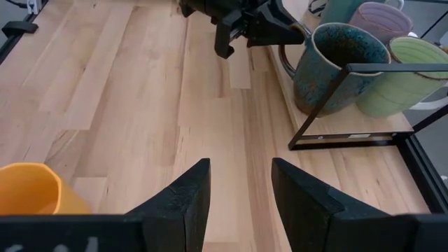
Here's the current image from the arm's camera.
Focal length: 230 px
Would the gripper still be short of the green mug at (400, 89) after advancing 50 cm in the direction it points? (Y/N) N
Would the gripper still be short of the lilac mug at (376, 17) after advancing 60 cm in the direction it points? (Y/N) N
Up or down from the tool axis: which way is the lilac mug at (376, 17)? up
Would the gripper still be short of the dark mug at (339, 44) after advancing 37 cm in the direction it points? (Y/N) N
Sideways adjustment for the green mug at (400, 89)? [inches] right 9.0 in
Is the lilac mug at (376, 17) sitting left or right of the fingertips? right
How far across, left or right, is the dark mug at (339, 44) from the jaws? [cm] right 15.7 cm
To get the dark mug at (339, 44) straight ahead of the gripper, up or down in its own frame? up
